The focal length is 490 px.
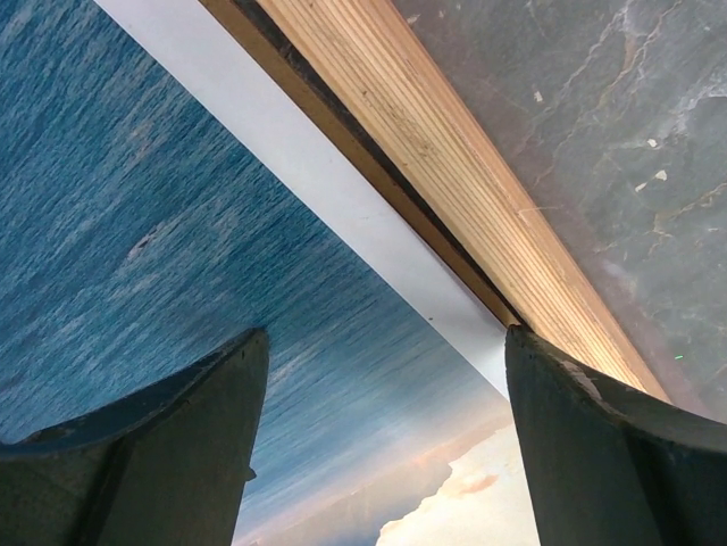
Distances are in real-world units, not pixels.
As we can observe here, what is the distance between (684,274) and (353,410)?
11.5 centimetres

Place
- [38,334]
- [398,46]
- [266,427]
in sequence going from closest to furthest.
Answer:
1. [398,46]
2. [38,334]
3. [266,427]

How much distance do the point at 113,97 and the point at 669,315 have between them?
6.75 inches

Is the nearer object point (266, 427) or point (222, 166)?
point (222, 166)

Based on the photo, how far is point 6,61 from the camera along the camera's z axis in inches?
4.41

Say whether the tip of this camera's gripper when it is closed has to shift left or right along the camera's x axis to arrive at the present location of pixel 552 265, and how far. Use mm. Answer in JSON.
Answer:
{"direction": "right", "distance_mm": 49}

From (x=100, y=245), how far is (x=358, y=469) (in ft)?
0.38

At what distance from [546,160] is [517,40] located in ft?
0.10

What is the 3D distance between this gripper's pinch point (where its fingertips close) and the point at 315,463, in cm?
6.6

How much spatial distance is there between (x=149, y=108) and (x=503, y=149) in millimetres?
87

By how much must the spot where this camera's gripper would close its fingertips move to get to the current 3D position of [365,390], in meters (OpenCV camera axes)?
(-0.006, 0.020, 0.015)

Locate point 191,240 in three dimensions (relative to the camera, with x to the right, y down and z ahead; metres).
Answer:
(-0.046, -0.009, 0.135)

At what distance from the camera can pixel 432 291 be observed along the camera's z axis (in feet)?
0.47

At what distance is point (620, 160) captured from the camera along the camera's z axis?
0.420 feet

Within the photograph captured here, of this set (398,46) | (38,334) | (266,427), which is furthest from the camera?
(266,427)

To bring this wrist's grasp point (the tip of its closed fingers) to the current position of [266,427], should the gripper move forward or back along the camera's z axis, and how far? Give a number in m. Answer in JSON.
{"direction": "forward", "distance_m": 0.023}

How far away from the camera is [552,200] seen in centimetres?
13.3

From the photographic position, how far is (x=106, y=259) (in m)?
0.14

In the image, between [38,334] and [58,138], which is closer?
[58,138]

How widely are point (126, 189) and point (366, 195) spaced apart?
2.39 inches

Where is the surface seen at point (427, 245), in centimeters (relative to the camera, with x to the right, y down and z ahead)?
(1.8, -0.8, 13.5)

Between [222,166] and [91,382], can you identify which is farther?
[91,382]

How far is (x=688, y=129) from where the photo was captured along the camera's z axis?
12.3 cm

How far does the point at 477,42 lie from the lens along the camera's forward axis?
0.11 metres

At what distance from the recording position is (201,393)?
9.7 cm

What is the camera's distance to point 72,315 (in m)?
0.15

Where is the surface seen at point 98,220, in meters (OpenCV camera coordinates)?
(-0.069, -0.014, 0.132)
